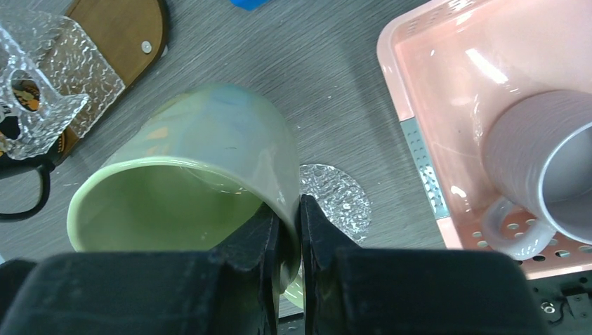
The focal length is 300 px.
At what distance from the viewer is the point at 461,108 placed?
10.70 inches

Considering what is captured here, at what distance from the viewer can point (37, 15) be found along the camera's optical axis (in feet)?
0.960

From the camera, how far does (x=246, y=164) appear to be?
0.103m

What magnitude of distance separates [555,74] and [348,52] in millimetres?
171

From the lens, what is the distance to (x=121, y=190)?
13.2 cm

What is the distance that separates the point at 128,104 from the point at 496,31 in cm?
39.2

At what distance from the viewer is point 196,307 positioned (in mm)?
35

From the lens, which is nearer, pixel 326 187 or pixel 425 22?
pixel 425 22

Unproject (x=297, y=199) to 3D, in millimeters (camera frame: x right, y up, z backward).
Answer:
(1, -12, -119)

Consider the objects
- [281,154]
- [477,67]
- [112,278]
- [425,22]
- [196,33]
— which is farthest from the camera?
[196,33]

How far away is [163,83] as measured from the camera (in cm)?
34.9

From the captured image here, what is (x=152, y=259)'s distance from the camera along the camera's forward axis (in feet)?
0.111

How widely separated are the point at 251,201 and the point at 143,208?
55 millimetres

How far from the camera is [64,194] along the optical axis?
1.466ft

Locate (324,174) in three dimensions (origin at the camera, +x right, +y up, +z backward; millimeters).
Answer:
(31, -8, -328)

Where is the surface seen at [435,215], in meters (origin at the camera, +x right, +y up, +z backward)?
(0.104, -0.036, -0.225)

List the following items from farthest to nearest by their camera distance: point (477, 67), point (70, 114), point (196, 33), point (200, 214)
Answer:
point (196, 33) → point (70, 114) → point (477, 67) → point (200, 214)

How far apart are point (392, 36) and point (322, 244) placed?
0.570ft

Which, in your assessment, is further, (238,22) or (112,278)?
(238,22)

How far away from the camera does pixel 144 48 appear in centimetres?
31.3

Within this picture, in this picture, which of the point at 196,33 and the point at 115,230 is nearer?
the point at 115,230

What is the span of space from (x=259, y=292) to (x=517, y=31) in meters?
0.292

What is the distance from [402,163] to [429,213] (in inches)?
2.38
